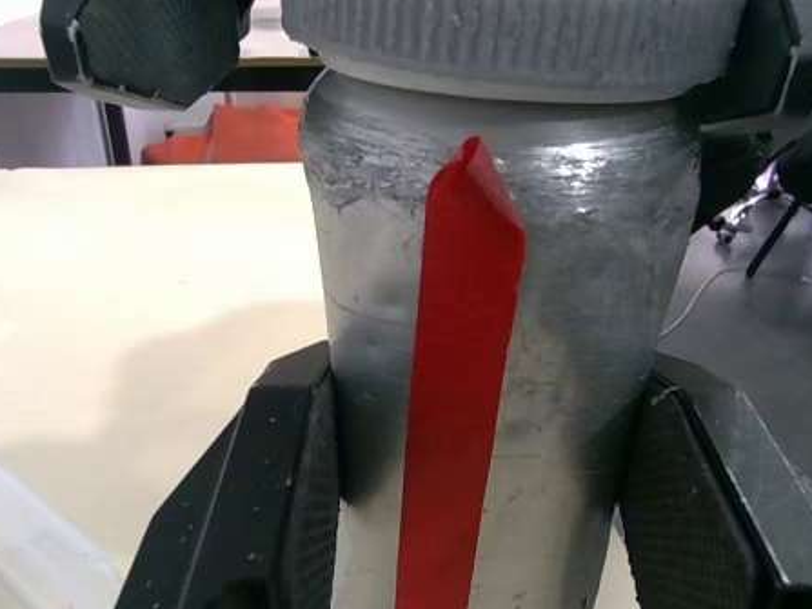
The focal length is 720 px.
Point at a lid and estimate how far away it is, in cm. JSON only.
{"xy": [491, 19], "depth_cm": 5.9}
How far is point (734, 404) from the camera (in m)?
0.075
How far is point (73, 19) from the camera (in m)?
0.065
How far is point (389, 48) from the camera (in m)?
0.062
